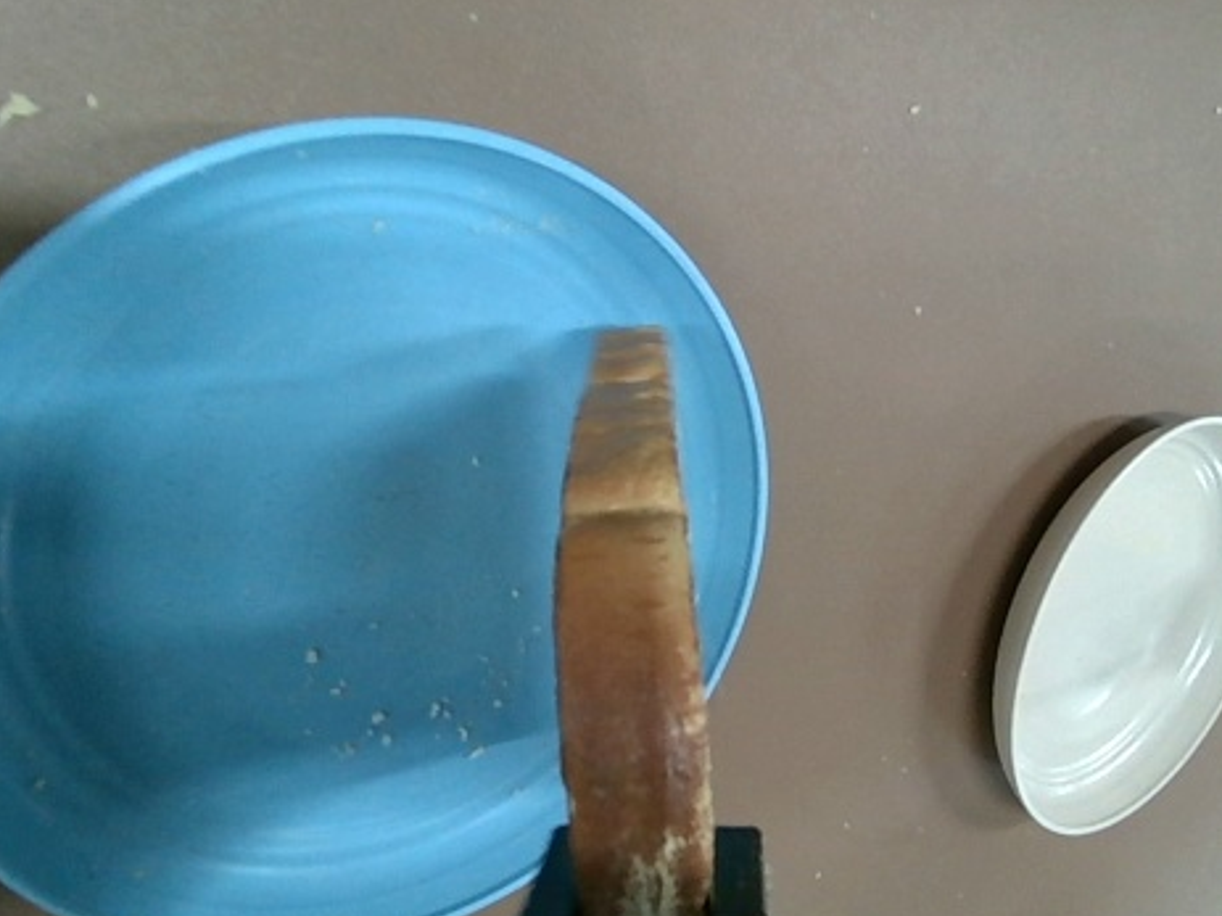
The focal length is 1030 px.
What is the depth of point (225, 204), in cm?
20.6
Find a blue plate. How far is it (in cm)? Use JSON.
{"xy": [215, 526], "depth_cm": 23.0}
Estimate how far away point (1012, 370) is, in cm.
38.7
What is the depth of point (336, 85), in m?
0.224
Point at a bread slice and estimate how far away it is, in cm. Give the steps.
Pixel: (632, 674)
Edge pixels: (560, 721), (702, 713)
Apparent size = sqrt((702 - 560)**2 + (721 - 713)**2) = 142 px
Actual size ~ 1.7 cm
Distance = focal length * actual size / apparent size = 1030 * 1.7 / 142 = 12.3 cm
